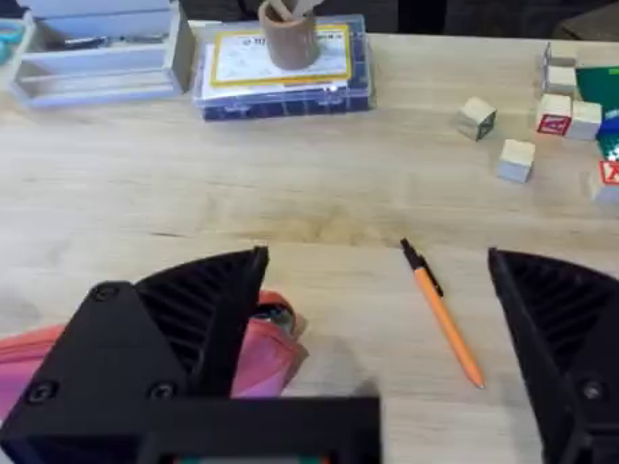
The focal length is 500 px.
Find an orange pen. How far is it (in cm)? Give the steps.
Location: (426, 282)
Edge pixels: (403, 238), (483, 387)
Size in pixels = √((483 - 403)² + (387 - 238)²) = 169 px
Real size ≈ 14.9 cm
Depth = focal length × real size / size in pixels = 500 × 14.9 / 169 = 44.1 cm
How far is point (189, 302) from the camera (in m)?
0.145
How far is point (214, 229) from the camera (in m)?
0.490
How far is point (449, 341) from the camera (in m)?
0.422
